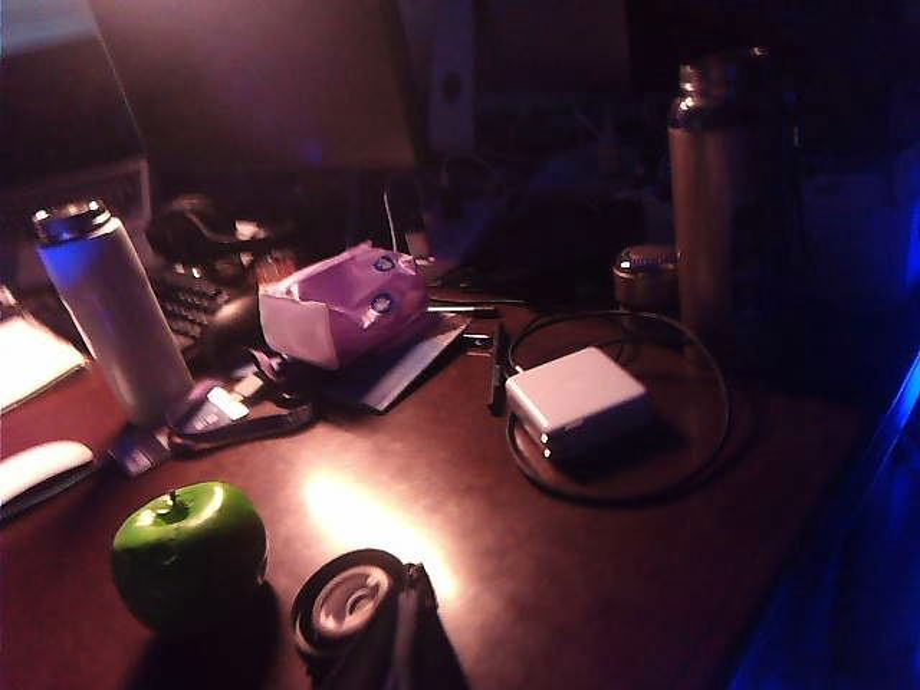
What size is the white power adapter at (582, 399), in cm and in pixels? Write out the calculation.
Real size ≈ 8.4 cm
Edges: (522, 422), (635, 380)
Size in the image = √((635 - 522)² + (422 - 380)²) = 121 px
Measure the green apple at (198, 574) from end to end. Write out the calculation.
Real size ≈ 7.7 cm
Edges: (159, 496), (221, 619)
Size in the image = √((221 - 159)² + (619 - 496)²) = 138 px
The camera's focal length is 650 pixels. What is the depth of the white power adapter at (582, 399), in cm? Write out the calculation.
Depth = focal length · real size / size in the image = 650 · 8.4 / 121 = 45.1 cm
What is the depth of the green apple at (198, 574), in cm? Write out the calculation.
Depth = focal length · real size / size in the image = 650 · 7.7 / 138 = 36.3 cm
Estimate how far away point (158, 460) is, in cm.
54.1
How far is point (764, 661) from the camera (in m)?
0.315
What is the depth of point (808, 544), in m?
0.350
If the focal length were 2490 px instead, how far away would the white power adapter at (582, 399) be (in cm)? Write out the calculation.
Depth = focal length · real size / size in the image = 2490 · 8.4 / 121 = 172.9 cm
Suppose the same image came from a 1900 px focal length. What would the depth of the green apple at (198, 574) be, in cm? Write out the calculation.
Depth = focal length · real size / size in the image = 1900 · 7.7 / 138 = 106.0 cm
